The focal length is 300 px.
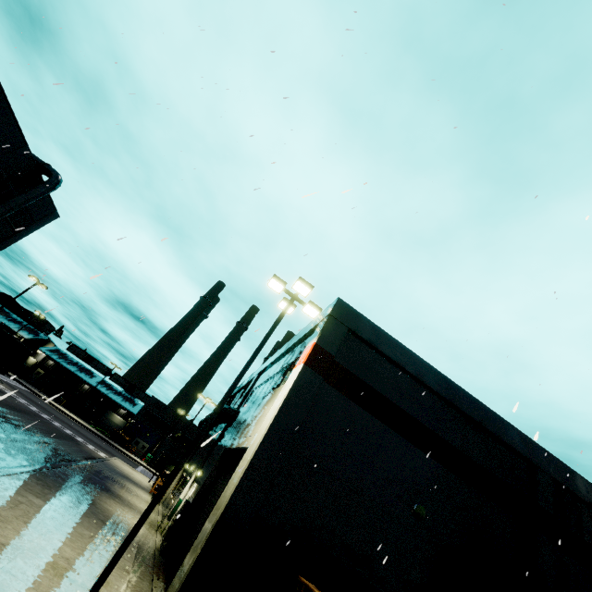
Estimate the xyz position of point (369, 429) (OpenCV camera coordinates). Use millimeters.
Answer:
(2692, 4893, 10836)

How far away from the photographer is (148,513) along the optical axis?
757 cm

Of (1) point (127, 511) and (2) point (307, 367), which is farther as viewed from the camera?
(1) point (127, 511)

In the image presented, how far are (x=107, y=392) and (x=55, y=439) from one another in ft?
151

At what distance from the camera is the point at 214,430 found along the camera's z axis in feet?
77.2

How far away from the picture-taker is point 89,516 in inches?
432

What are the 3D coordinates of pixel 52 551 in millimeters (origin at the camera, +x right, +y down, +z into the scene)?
(-5941, 6234, 7215)

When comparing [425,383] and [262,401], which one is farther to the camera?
[262,401]

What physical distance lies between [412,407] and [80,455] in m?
25.2

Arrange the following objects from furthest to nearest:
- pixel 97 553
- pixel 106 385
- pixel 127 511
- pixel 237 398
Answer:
pixel 106 385 > pixel 237 398 > pixel 127 511 > pixel 97 553

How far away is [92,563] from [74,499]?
5.07 meters

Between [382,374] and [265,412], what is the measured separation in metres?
4.99

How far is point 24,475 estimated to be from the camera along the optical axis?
10.7 meters

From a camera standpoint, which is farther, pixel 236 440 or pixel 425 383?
pixel 236 440

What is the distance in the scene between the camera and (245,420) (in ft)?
49.0

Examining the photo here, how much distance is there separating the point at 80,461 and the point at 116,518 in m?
8.91

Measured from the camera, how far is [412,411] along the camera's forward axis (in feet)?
38.9

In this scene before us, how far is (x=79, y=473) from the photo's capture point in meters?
16.1

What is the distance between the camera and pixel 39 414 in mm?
29094

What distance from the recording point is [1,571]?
18.1ft

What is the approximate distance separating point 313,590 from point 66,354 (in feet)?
269

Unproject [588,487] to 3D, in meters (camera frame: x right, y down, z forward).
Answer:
(13.05, 8.56, 13.20)

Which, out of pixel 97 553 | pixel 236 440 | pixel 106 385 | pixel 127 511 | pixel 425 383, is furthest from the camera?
pixel 106 385
